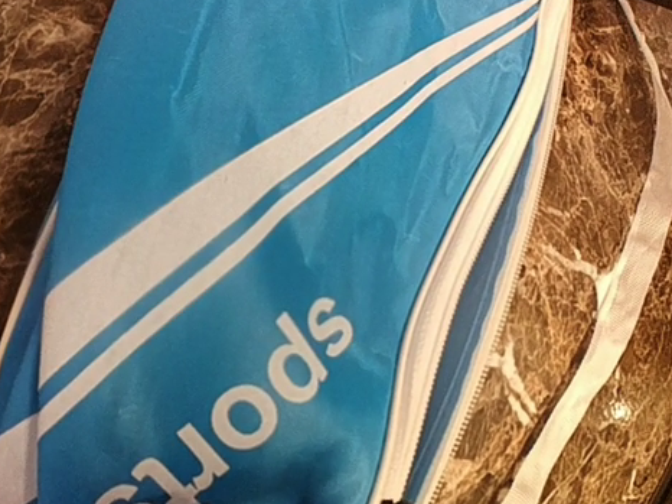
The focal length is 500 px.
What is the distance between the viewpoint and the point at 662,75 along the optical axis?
252 millimetres

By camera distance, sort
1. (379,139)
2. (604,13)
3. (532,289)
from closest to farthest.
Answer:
(379,139), (532,289), (604,13)

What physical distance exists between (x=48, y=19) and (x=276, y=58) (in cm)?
6.8

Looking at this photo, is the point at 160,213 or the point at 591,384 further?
the point at 591,384

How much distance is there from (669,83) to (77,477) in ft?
1.16

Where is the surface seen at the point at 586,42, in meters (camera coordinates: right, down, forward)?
(0.129, -0.106, 0.216)

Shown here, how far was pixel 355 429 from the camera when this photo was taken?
12.0cm

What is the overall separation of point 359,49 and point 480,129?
1.96 inches

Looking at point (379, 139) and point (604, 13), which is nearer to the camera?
point (379, 139)

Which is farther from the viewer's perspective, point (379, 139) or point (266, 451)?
point (379, 139)

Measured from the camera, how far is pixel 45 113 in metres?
0.11

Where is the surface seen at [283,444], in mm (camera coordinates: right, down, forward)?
(-12, 45, 111)

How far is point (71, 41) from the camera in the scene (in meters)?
0.12

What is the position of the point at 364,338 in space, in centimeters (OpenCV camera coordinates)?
(0.7, 2.2, 12.7)

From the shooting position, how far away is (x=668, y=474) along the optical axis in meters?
0.20

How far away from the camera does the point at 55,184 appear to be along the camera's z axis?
0.11 metres

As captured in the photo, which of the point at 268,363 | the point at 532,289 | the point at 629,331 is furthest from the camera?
the point at 629,331

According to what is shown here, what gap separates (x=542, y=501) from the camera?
0.536 feet

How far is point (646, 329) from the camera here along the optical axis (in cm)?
20.4

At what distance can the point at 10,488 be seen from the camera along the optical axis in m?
0.09

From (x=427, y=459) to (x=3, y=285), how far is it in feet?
0.41

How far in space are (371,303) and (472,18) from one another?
0.11 m

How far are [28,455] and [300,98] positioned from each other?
0.372ft
